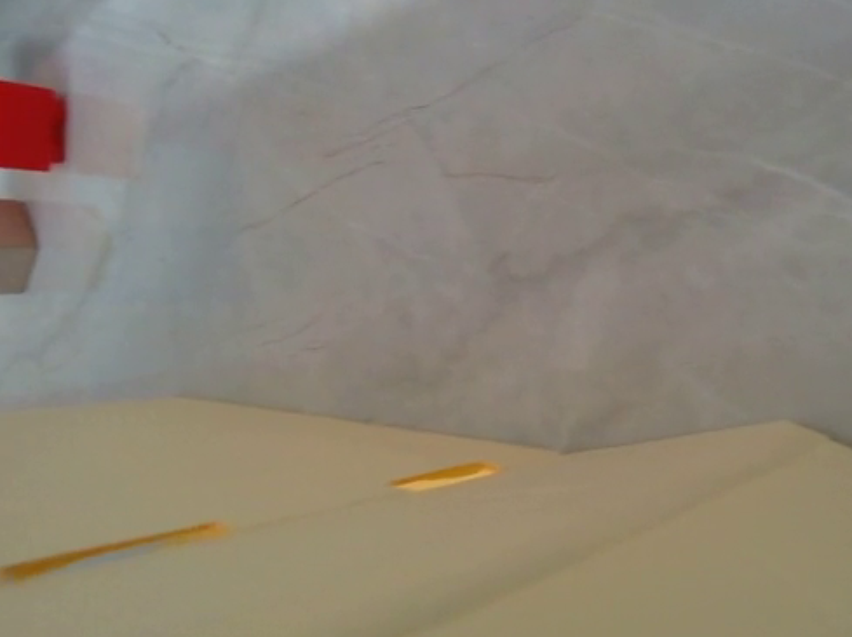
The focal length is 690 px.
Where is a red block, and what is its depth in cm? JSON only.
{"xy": [16, 117], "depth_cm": 25.0}
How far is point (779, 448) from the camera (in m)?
0.093
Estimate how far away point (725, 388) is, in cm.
10.3
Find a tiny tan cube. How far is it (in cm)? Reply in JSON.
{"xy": [4, 241], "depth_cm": 28.1}
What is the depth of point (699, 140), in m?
0.104
